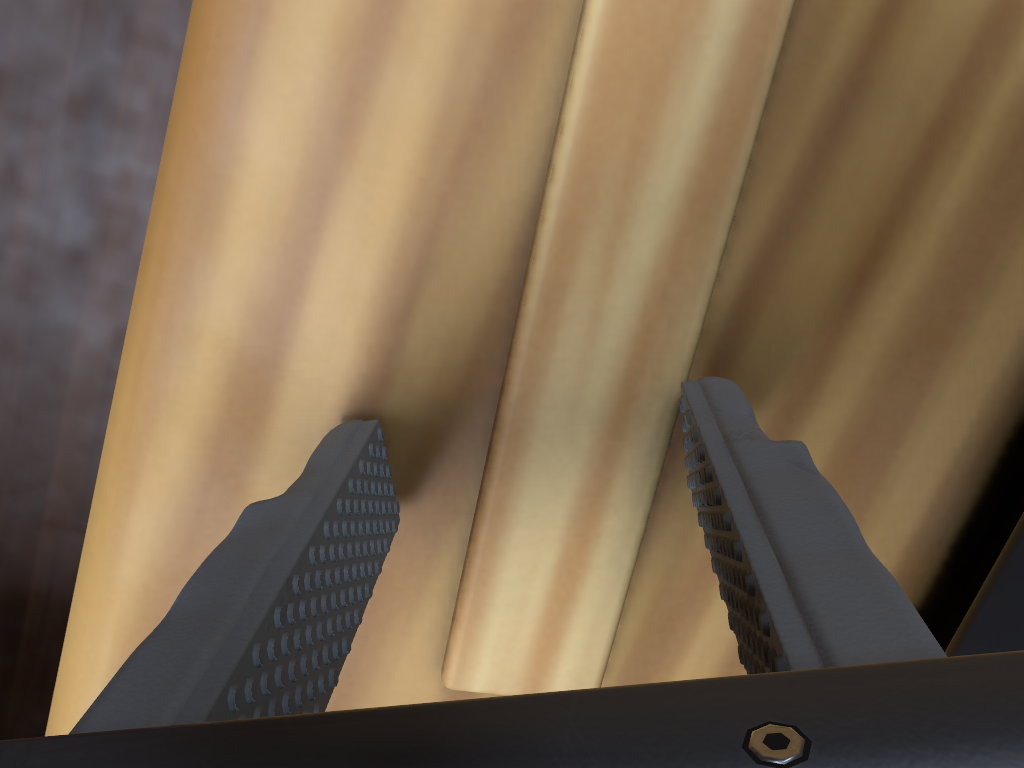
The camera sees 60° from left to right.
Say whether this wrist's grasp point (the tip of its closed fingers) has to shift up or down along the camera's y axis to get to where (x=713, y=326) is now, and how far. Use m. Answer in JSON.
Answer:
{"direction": "up", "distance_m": 0.027}

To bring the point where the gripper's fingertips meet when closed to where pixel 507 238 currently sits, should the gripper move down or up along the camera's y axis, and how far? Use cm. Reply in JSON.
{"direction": "up", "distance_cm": 4.4}

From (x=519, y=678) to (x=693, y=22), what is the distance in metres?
0.144

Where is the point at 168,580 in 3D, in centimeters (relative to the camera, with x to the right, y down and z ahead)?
(-7.6, 4.4, 19.8)

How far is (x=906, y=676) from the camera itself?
0.226 ft

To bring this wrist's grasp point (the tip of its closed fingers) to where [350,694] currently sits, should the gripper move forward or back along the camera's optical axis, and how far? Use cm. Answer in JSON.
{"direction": "forward", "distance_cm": 2.7}

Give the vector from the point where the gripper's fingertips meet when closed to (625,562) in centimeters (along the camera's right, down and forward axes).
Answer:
(2.0, 2.5, 1.2)

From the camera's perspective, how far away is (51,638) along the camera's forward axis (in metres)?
1.081

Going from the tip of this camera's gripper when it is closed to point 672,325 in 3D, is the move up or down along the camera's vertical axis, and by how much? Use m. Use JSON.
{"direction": "up", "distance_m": 0.026}

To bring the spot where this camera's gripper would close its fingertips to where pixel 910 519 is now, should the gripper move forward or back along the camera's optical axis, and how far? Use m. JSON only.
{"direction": "forward", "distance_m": 0.025}

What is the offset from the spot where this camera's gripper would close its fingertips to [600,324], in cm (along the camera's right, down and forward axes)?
(1.3, -2.6, -0.7)

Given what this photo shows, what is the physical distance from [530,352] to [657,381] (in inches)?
1.07

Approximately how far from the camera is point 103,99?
34.71 inches

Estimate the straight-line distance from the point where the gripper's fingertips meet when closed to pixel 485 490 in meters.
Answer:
0.014

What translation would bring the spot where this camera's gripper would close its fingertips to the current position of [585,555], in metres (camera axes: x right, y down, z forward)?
(0.011, 0.023, 0.011)

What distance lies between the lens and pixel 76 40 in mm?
862

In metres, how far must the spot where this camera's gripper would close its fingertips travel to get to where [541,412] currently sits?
0.009

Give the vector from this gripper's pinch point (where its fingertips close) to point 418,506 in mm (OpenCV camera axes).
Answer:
(-26, 13, 12)

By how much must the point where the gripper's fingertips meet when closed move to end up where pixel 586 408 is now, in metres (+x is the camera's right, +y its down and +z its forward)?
(0.011, -0.009, -0.001)

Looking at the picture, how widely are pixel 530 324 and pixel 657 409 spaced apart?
0.108 feet
